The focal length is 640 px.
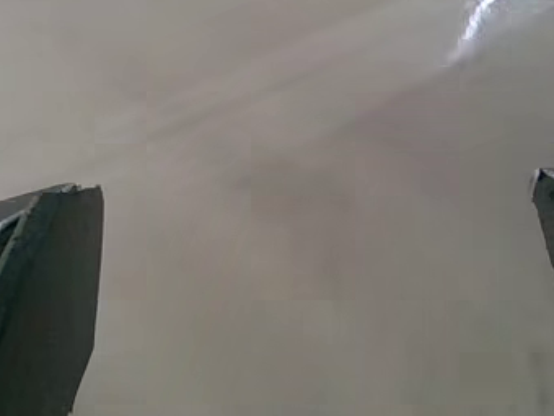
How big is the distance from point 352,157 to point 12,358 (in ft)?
0.70

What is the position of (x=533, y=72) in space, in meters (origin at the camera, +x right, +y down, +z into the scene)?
(0.141, -0.074, 0.353)

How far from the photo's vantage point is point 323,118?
281 mm

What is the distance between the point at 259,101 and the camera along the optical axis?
281mm

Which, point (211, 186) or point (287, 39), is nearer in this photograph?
point (211, 186)

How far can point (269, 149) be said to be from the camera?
0.26 m

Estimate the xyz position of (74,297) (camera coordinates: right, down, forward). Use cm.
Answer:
(-2.7, 1.2, 8.4)

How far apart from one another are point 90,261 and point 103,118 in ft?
0.56

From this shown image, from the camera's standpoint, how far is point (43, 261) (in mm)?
72

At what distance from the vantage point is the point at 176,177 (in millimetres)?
237

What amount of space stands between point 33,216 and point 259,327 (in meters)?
0.13

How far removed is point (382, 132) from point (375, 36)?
0.09m

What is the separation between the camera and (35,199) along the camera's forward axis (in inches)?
3.14

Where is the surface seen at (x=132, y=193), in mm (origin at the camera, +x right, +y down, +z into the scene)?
(-51, -5, 227)

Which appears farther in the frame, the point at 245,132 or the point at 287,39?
the point at 287,39

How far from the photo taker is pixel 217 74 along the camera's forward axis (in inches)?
11.41

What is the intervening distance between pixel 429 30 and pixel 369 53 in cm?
5.5

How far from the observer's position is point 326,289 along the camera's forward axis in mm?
212

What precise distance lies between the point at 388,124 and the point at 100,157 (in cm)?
12.8

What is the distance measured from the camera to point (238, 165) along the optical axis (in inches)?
9.76
